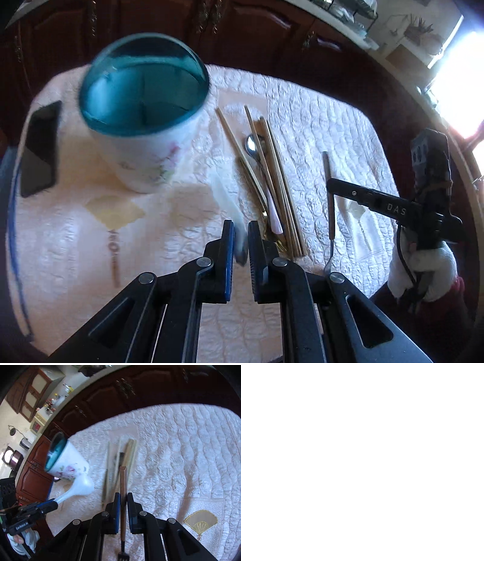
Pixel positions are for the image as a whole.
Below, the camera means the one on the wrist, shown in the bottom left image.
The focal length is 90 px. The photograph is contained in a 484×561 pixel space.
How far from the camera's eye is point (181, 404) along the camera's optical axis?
6.44 inches

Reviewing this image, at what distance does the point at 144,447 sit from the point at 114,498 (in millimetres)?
162

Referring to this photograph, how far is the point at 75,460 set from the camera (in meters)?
0.232

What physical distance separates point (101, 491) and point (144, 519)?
0.531 ft

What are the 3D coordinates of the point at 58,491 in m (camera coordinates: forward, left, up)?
(0.318, 0.263, -0.081)

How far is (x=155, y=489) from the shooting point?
162 millimetres

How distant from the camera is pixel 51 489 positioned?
1.197 ft

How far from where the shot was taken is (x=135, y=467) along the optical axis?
0.673 feet

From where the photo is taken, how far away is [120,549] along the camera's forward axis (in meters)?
0.131

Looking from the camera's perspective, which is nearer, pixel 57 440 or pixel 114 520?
pixel 114 520

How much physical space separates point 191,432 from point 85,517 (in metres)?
0.337

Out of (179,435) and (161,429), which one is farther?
(161,429)

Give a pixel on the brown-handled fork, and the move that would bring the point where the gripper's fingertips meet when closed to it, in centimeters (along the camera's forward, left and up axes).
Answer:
[123,485], offset (-0.6, -0.2, 1.8)

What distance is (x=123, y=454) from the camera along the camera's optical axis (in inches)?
8.95

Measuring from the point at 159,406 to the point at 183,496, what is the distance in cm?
23.5

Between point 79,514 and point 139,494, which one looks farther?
point 79,514

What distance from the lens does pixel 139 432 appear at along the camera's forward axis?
0.234 meters

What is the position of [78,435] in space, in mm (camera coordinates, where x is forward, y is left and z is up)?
(358, 192, 164)

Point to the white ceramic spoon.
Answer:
(82, 487)
